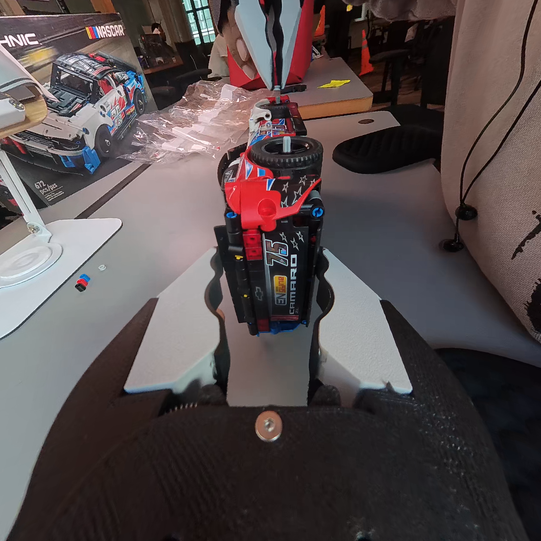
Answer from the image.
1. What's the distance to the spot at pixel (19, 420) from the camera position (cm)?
17.5 cm
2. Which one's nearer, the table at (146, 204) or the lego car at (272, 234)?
The lego car
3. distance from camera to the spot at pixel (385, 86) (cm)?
314.9 cm
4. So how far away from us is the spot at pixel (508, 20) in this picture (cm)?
16.1 cm
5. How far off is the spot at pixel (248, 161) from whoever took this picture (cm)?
12.7 cm
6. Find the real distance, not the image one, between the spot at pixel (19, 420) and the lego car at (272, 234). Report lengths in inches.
9.6 in
